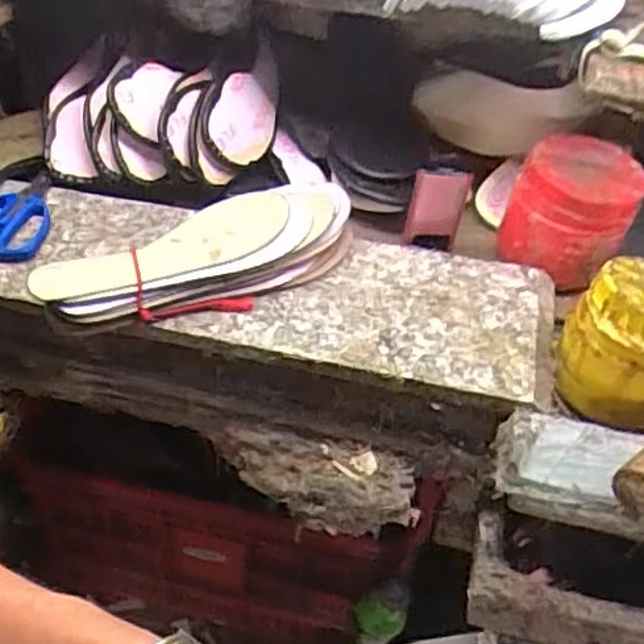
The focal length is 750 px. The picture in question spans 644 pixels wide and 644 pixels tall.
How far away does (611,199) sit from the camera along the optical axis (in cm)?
62.6

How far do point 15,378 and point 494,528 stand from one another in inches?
17.20

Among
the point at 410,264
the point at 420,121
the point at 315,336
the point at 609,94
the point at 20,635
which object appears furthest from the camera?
the point at 420,121

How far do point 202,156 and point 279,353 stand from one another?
217 millimetres

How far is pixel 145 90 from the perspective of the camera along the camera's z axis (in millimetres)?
685

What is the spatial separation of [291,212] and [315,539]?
0.409m

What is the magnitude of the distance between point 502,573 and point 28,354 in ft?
1.421

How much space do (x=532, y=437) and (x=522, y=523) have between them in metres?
0.106

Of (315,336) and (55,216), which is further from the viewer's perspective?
(55,216)

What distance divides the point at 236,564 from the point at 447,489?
406 mm

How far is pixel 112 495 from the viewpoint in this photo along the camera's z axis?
2.857 ft

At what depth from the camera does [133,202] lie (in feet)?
2.281

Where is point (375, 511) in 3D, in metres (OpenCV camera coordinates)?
(0.042, 0.151, 0.598)

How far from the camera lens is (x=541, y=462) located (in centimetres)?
54.5

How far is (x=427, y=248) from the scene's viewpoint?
0.676 m

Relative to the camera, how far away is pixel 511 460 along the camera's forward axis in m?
0.541

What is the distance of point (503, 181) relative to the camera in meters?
0.755

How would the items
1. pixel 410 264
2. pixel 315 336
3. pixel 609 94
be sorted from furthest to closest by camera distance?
pixel 410 264 → pixel 315 336 → pixel 609 94

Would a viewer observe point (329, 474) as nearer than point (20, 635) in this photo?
No

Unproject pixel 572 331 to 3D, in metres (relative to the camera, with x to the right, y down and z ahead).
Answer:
(0.182, 0.008, 0.582)

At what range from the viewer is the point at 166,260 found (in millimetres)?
606

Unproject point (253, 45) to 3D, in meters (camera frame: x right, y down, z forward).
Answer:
(-0.089, -0.349, 0.978)
